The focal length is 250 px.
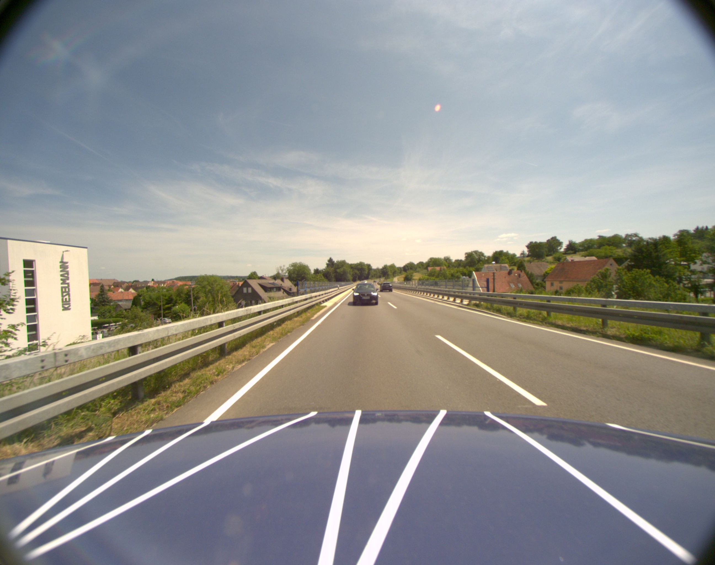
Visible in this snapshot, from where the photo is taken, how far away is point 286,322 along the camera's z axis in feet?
30.4

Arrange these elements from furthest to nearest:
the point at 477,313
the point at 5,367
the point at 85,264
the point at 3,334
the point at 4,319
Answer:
the point at 85,264 > the point at 477,313 > the point at 3,334 > the point at 4,319 > the point at 5,367

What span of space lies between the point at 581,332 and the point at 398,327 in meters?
5.58

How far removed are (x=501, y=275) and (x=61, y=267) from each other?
87942mm

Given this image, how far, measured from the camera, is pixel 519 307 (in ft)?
34.0

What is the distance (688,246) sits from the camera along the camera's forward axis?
2627 inches

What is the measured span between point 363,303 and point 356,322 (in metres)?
5.97

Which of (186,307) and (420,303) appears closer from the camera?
(420,303)

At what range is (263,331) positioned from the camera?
21.9ft

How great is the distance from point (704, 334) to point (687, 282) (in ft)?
336

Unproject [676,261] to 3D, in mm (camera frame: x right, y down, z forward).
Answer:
(86641, -6406, 68490)

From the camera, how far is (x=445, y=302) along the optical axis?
1842 centimetres

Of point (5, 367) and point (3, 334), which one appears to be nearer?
point (5, 367)

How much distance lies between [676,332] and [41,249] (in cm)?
5609

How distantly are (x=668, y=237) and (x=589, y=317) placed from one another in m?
93.6

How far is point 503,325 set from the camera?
31.1ft

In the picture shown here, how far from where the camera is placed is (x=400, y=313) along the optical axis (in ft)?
44.6

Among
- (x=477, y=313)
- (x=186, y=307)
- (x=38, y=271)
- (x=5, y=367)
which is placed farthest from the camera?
(x=186, y=307)

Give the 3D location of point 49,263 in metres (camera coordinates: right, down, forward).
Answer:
(-41.69, -2.95, 33.83)

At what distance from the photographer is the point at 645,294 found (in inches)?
1456

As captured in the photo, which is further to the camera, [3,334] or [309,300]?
[309,300]

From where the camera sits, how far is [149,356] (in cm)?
372

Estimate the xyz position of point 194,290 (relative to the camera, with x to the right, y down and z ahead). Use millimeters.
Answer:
(-51559, 1602, 78868)
